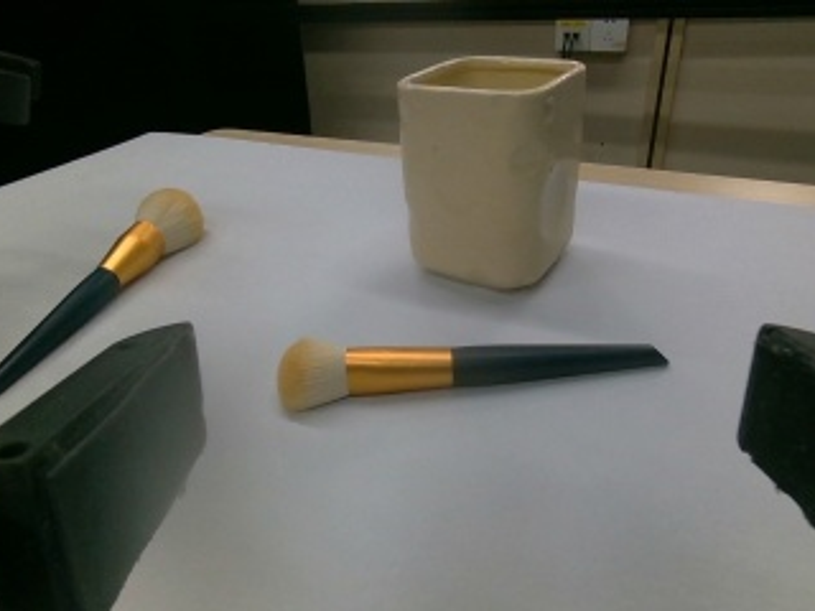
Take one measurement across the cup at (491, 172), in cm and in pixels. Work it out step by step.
Actual span ~ 13.4 cm
Endpoints: (491, 57), (491, 286)
Span in pixels = 286 - 57 = 229 px
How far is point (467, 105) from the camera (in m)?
0.258
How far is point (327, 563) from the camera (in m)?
0.180
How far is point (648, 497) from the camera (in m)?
0.191
